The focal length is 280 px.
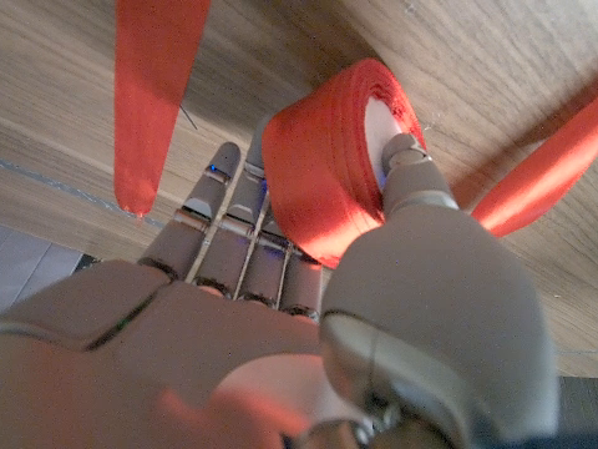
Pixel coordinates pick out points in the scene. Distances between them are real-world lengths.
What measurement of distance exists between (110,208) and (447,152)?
1.172 feet

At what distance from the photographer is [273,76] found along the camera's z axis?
0.156 meters

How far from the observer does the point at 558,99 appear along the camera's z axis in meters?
0.141

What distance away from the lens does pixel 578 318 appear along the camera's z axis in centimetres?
35.4

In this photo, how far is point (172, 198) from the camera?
28.5 centimetres

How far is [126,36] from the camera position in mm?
153

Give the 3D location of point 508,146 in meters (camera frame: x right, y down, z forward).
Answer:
(0.124, -0.042, 0.167)

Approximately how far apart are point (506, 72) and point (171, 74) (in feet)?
0.582

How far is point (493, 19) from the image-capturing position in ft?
0.391

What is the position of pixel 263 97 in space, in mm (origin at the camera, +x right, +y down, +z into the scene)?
(-21, -70, 169)

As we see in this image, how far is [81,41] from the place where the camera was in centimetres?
16.0

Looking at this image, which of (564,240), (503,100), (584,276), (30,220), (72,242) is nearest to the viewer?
(503,100)

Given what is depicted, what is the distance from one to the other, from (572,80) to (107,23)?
0.232 meters

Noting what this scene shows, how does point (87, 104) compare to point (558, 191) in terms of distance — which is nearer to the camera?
point (558, 191)

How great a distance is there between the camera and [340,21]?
0.425ft

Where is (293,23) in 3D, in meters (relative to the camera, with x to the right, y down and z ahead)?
(-0.003, -0.087, 0.133)

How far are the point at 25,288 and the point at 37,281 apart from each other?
18mm

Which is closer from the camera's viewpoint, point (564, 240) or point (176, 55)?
point (176, 55)

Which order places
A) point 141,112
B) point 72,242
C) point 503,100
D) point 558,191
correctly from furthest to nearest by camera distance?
1. point 72,242
2. point 141,112
3. point 558,191
4. point 503,100

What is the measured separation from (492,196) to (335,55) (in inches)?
5.46

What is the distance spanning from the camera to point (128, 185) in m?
0.273

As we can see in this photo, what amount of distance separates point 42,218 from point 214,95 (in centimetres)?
40.0

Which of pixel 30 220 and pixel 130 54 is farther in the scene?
pixel 30 220
